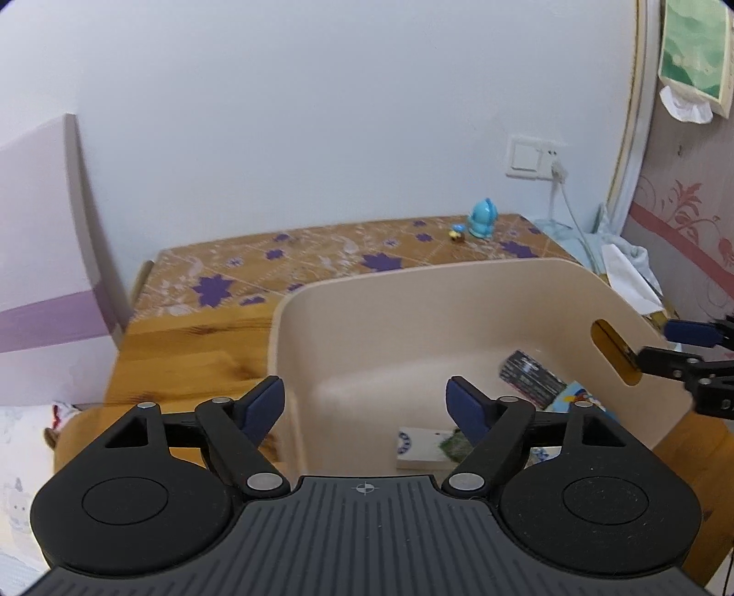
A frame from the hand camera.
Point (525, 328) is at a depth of 344 mm.
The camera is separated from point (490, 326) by 331 mm.
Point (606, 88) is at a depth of 535 mm.
